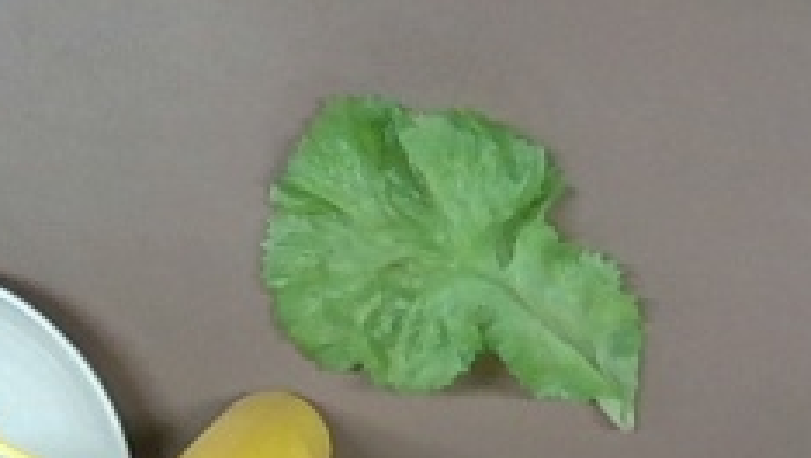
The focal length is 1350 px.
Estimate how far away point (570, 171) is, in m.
0.536
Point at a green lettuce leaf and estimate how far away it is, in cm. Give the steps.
Location: (421, 258)
Endpoints: (270, 222), (622, 283)
Span in pixels = sqrt((622 - 270)^2 + (283 - 222)^2) = 357 px
Physical span ≈ 14.2 cm
Depth = focal length * physical span / span in pixels = 1350 * 14.2 / 357 = 53.7 cm
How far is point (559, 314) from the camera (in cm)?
53.3
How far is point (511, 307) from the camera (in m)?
0.532
